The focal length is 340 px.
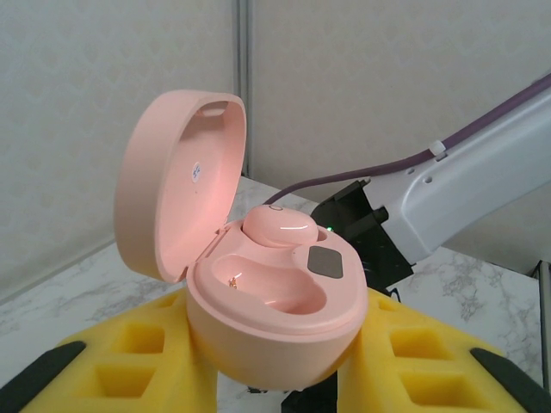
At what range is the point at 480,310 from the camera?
1.767ft

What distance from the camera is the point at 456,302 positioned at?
0.55 m

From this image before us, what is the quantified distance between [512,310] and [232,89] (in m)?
0.74

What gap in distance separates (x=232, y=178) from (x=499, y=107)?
198 mm

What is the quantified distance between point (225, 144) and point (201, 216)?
1.05 inches

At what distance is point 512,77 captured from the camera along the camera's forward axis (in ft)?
1.84

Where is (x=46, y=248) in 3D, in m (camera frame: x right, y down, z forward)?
(-0.392, 0.073, 0.575)

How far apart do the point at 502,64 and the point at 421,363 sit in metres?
0.67

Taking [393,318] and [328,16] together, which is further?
[328,16]

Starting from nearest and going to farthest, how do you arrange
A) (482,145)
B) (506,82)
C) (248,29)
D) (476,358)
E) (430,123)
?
(476,358) < (482,145) < (506,82) < (430,123) < (248,29)

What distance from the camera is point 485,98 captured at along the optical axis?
59.5 centimetres

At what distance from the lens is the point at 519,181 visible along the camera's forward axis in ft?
0.72

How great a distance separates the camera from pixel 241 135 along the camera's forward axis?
0.391 feet

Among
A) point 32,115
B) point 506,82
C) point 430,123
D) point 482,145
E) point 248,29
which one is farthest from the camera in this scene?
point 248,29

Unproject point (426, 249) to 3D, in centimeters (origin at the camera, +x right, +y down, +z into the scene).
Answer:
(10.9, 3.1, 23.8)

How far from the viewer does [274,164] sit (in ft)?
3.05

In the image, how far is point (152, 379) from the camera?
0.06 meters

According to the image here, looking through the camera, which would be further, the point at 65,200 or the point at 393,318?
the point at 65,200

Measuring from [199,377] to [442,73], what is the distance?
0.69 meters

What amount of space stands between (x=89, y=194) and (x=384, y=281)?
21.94 inches

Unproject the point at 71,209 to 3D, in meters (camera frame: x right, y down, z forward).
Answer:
(-0.358, 0.007, 0.588)

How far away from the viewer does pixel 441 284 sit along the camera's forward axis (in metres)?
0.59

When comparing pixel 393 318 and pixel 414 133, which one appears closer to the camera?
pixel 393 318
